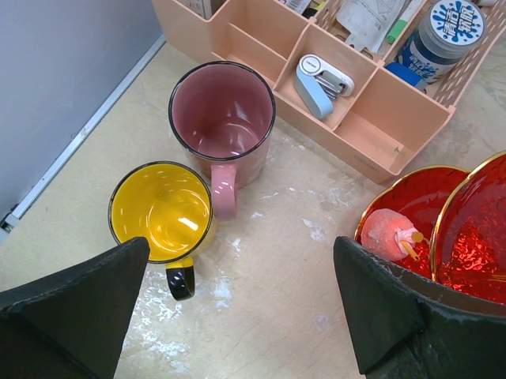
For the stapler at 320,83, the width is 6cm.
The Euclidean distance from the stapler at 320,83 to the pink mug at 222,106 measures 11cm.
